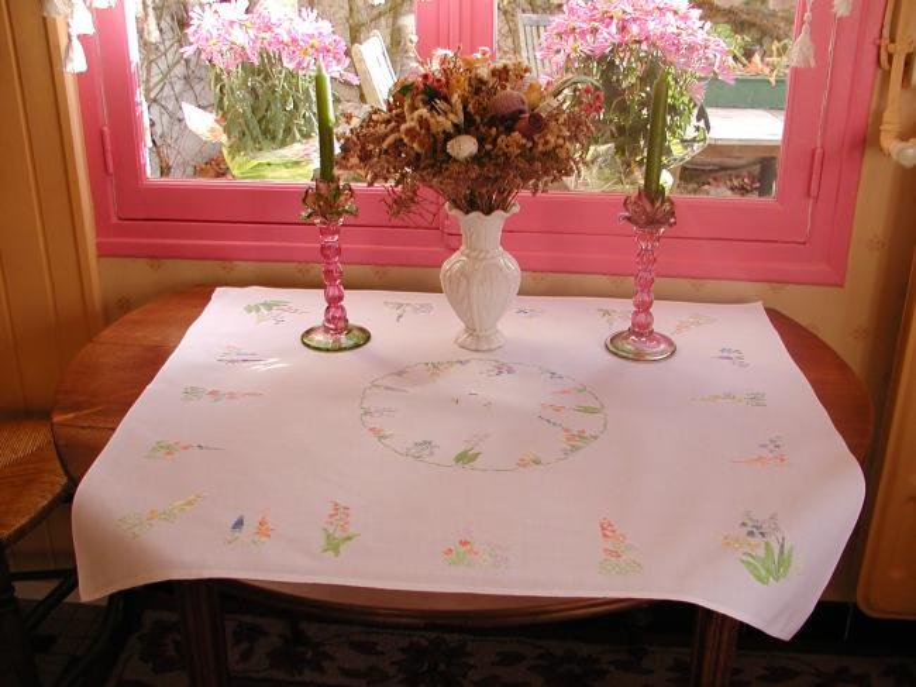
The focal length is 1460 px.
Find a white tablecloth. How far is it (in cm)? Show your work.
Location: (479, 457)
Edge pixels: (107, 452), (857, 469)
Span in the image = sqrt((857 - 107)^2 + (469 - 452)^2) = 750 px
Actual span ≈ 92.1 cm
Distance from the camera = focal length * actual span / span in the image = 1460 * 92.1 / 750 = 179.3 cm
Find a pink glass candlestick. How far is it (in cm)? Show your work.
Location: (331, 270)
Edge pixels: (324, 181), (336, 350)
Span in the image = sqrt((336 - 324)^2 + (350 - 181)^2) = 169 px
Actual span ≈ 24.3 cm
Distance from the camera = focal length * actual span / span in the image = 1460 * 24.3 / 169 = 209.9 cm
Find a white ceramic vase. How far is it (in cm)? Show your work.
Location: (481, 278)
Edge pixels: (479, 350), (481, 213)
Span in the image = sqrt((481 - 479)^2 + (350 - 213)^2) = 137 px
Actual span ≈ 19.0 cm
Distance from the camera = focal length * actual span / span in the image = 1460 * 19.0 / 137 = 202.5 cm
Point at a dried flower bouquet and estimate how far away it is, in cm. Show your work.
Location: (469, 133)
Edge pixels: (340, 155), (588, 119)
Span in the image = sqrt((588 - 340)^2 + (155 - 119)^2) = 251 px
Actual span ≈ 32.4 cm
Distance from the camera = focal length * actual span / span in the image = 1460 * 32.4 / 251 = 188.5 cm
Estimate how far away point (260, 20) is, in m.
2.245
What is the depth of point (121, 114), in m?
2.303
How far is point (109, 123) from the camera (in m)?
2.310
